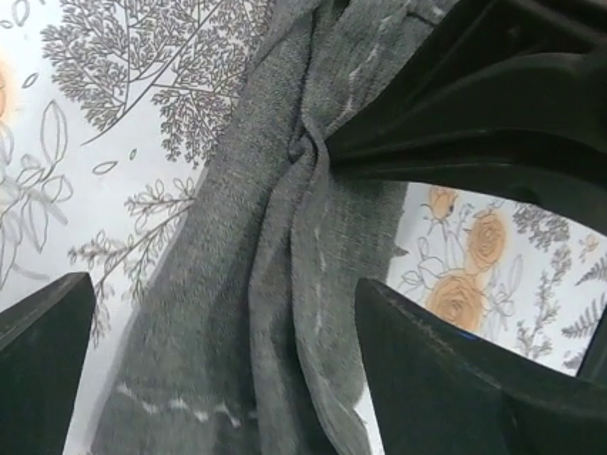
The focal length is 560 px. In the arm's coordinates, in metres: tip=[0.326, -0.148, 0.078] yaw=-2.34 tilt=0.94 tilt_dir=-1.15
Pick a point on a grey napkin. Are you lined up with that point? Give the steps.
Grey napkin: pixel (235, 394)
Where the gripper would land, going straight down: (147, 266)
Offset right in the picture ≈ 0.030 m
Offset up in the picture ≈ -0.049 m
Picture right, in the arm's axes = (cos(yaw), sin(yaw)) = (cos(-2.34), sin(-2.34)) = (-0.696, -0.718)
Picture up, in the arm's axes = (-sin(yaw), cos(yaw)) = (0.718, -0.696)
Move = offset right · picture right + offset up · picture up = 0.030 · (-0.696, -0.718) + (-0.049) · (0.718, -0.696) = (-0.056, 0.013) m
Target = tip + move = (0.326, -0.148) + (-0.056, 0.013) = (0.270, -0.135) m
Length of the move = √((-0.056)² + 0.013²) = 0.057 m
Lined up (within 0.02 m)? 0.057 ≥ 0.02, so no
